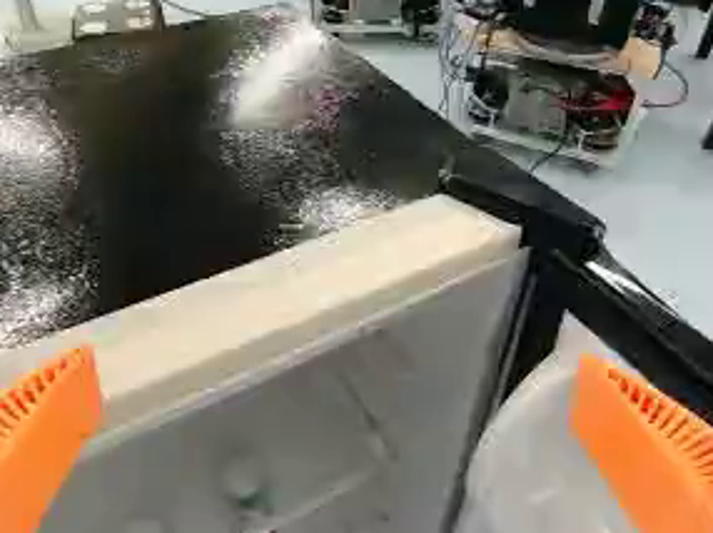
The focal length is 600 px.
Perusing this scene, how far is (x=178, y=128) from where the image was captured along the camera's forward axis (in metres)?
0.420

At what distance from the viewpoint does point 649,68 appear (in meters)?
1.472

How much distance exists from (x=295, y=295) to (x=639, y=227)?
58.64 inches

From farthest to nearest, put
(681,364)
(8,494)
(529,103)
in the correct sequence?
(529,103)
(681,364)
(8,494)

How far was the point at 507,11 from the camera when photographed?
5.011 ft

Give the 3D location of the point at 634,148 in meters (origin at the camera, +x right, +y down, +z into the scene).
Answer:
(0.864, -0.372, 1.851)

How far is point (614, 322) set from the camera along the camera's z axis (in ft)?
1.038

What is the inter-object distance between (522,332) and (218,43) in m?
0.358

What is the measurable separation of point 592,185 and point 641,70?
1.152 ft

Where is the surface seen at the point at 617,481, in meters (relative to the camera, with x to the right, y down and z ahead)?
(0.069, 0.057, 0.163)

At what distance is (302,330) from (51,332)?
0.122 meters

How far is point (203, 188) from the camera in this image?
37.0 cm

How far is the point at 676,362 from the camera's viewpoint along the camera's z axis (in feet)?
0.957

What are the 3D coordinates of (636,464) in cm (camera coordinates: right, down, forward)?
(6.9, 4.8, 15.0)

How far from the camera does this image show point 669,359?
295 mm

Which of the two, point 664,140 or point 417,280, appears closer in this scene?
point 417,280

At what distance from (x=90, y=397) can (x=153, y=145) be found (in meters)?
0.269

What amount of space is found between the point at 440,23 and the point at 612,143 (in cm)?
99.1

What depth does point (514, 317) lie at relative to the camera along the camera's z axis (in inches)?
15.64

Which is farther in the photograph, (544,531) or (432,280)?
(544,531)

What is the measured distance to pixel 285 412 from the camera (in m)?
0.368

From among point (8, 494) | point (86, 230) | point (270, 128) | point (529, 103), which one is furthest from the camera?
point (529, 103)
